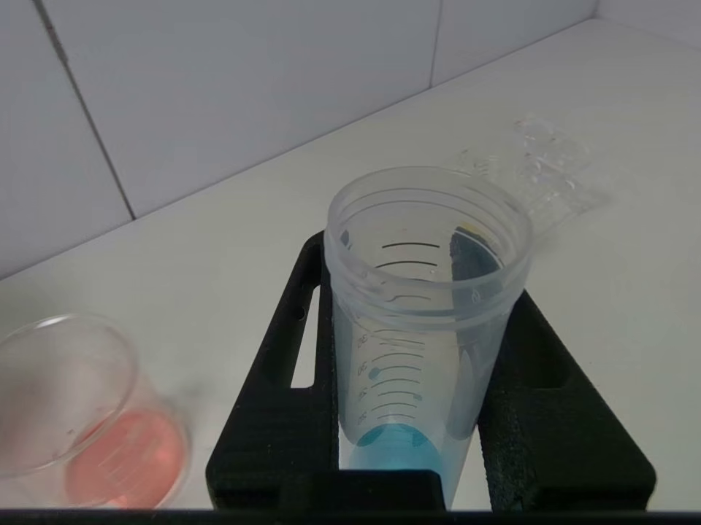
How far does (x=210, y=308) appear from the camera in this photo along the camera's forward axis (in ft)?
1.238

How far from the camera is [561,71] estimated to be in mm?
643

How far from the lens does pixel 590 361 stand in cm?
34.6

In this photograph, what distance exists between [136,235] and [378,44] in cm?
32.9

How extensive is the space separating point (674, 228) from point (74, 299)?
538mm

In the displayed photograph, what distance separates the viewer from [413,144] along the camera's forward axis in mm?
523

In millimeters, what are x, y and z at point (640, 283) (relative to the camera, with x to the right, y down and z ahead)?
(247, 18, 395)

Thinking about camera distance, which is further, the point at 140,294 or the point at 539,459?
the point at 140,294

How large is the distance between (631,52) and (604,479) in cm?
80.8

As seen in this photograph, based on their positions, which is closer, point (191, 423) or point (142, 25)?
point (191, 423)

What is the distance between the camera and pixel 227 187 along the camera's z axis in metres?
0.475

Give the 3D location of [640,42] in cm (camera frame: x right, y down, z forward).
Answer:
(44.4, -33.7, 70.5)

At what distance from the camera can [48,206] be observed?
0.386 meters

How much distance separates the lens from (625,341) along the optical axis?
1.168ft

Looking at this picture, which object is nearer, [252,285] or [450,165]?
[252,285]

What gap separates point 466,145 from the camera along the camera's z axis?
1.719ft

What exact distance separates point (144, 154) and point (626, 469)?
43.3 centimetres

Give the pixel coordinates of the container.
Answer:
(61, 408)
